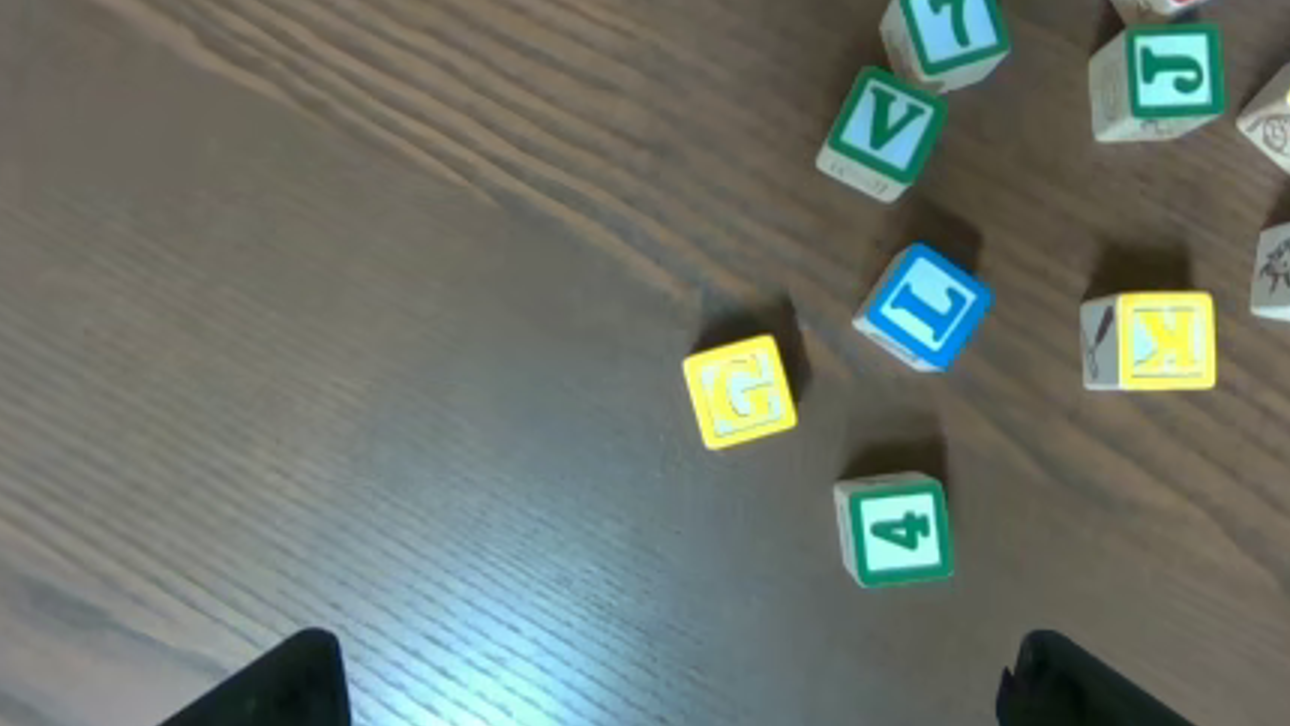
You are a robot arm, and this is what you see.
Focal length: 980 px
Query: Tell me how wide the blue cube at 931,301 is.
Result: roughly 3.3 cm
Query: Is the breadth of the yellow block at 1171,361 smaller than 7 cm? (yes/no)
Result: yes
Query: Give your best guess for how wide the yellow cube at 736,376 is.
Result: roughly 2.9 cm
